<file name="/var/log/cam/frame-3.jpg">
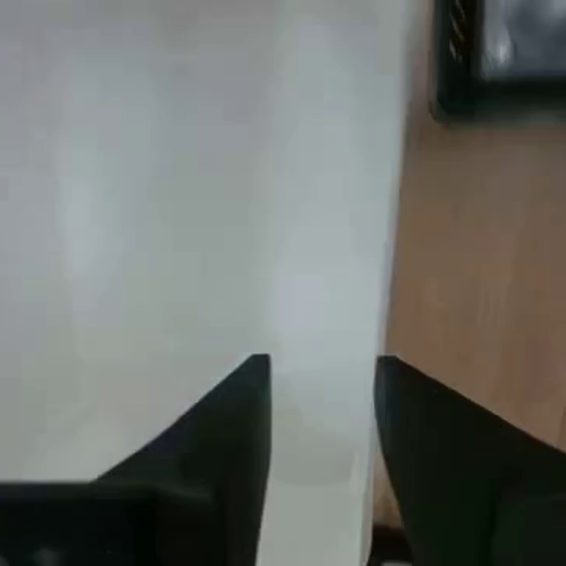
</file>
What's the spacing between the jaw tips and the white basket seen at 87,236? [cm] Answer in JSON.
{"value_cm": 13.6}
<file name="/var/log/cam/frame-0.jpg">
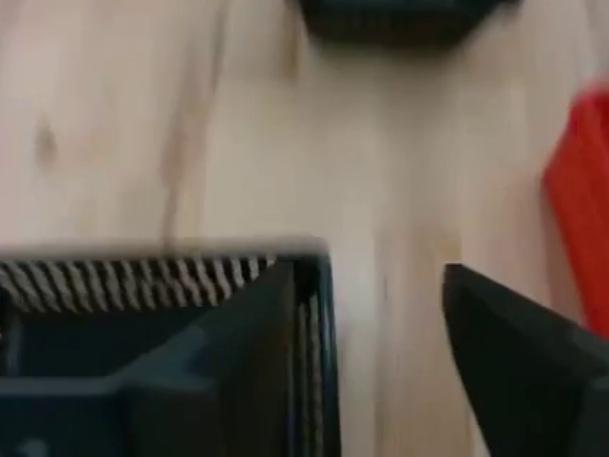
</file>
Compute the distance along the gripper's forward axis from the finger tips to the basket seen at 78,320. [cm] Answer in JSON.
{"value_cm": 8.8}
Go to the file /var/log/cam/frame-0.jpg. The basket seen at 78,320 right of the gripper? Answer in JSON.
{"value": false}
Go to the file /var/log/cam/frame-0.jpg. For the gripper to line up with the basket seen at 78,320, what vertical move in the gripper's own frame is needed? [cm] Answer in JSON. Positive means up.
{"up_cm": -7.1}
